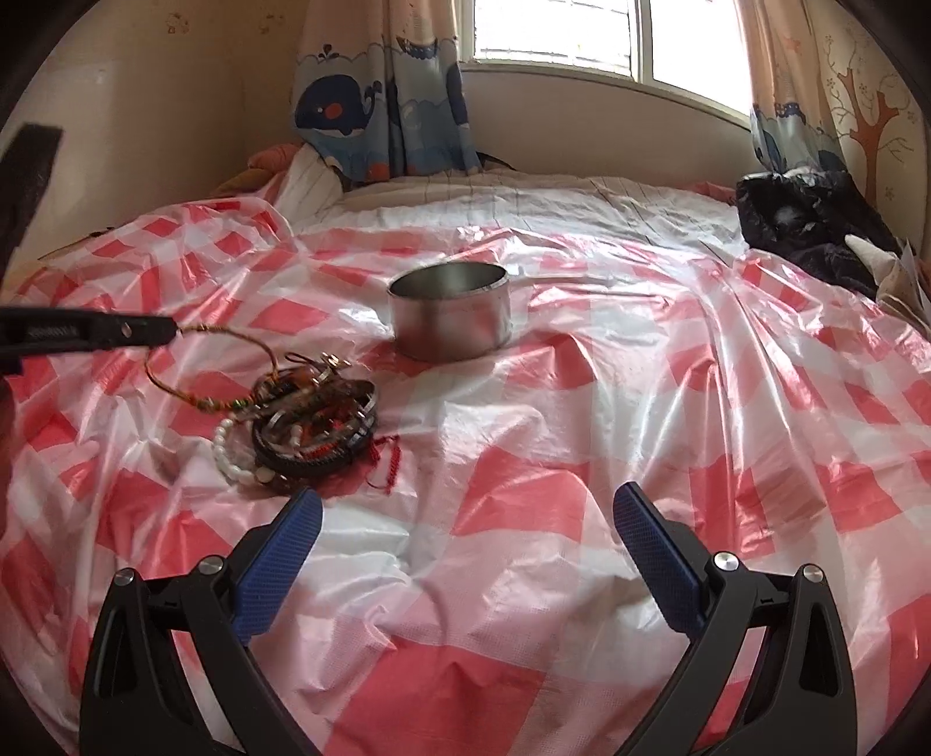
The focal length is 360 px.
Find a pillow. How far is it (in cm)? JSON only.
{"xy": [303, 175], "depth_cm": 67.0}
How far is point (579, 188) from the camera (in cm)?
79.8
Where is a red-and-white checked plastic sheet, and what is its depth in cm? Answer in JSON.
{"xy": [582, 442], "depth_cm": 17.8}
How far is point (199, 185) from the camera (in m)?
0.745
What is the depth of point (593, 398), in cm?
20.3
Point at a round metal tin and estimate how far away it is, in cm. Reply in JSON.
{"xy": [450, 317], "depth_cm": 24.2}
